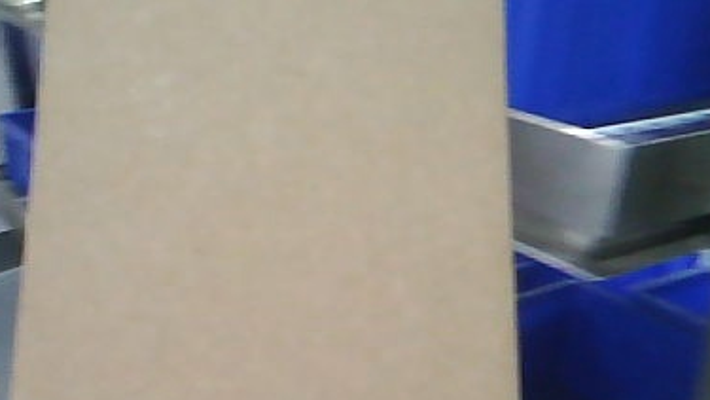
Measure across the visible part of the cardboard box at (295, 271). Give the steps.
Real span ≈ 4.4 cm
Edges: (25, 271), (512, 271)
Span in pixels = 512 - 25 = 487 px
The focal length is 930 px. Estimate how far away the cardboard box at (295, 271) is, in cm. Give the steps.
Distance from the camera = focal length · real span / span in pixels = 930 · 4.4 / 487 = 8.4 cm
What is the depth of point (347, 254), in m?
0.085
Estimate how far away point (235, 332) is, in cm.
8.4
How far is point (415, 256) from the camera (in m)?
0.085
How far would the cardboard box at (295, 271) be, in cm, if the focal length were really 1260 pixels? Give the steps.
Distance from the camera = focal length · real span / span in pixels = 1260 · 4.4 / 487 = 11.4 cm
